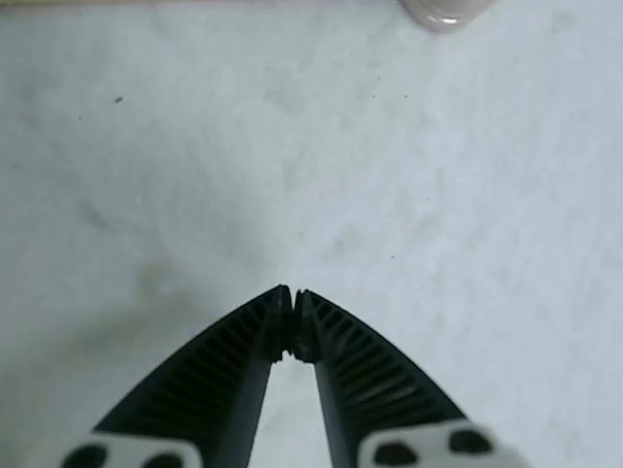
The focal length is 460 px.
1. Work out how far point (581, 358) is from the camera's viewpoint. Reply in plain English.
It's roughly 22.6 centimeters from the lens.
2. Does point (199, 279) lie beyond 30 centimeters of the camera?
No
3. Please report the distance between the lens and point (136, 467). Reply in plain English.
It's roughly 7.4 centimeters from the lens.
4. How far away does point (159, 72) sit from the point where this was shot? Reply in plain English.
I'd say 15.2 centimeters.
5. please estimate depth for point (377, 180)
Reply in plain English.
I'd say 18.1 centimeters.
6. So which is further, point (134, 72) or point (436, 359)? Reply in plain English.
point (436, 359)
